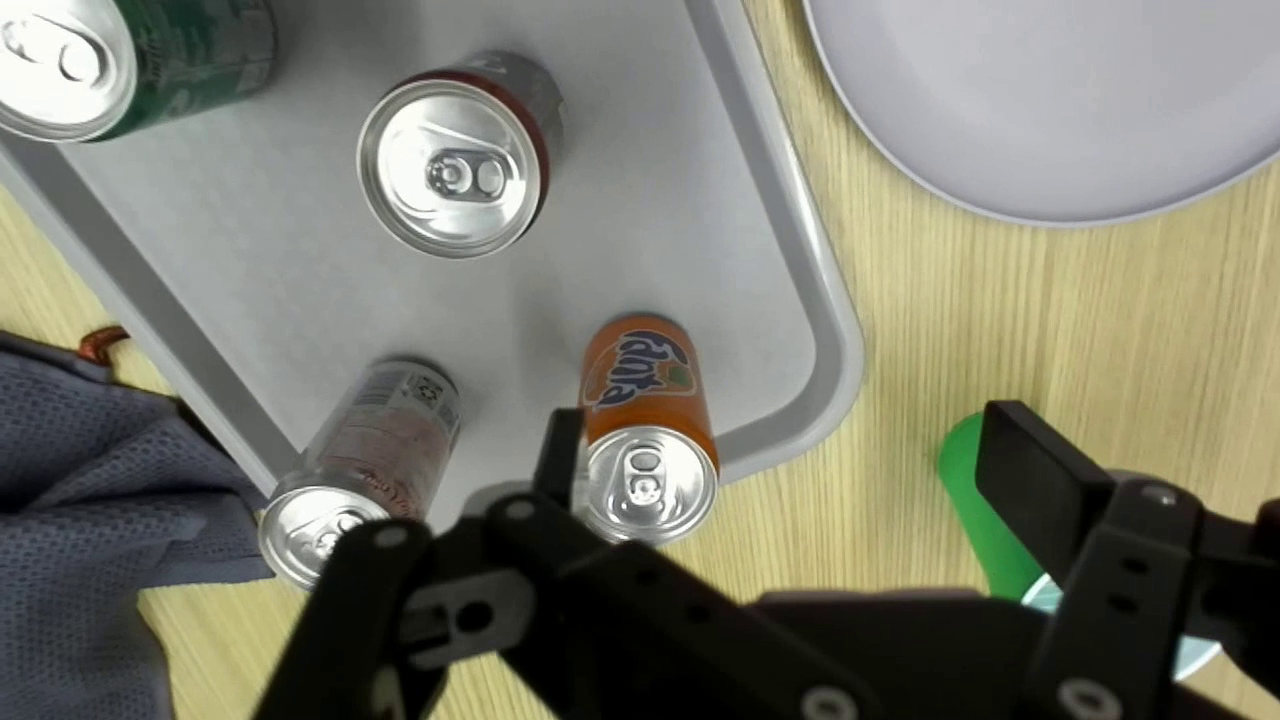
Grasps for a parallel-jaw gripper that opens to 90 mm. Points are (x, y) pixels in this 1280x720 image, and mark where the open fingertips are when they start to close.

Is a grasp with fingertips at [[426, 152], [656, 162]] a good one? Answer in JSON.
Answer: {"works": false, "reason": "finger_hits_object"}

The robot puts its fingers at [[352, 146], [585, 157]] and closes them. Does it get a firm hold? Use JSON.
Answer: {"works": true}

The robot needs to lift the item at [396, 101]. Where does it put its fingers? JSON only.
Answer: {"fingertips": [[376, 60], [553, 234]]}

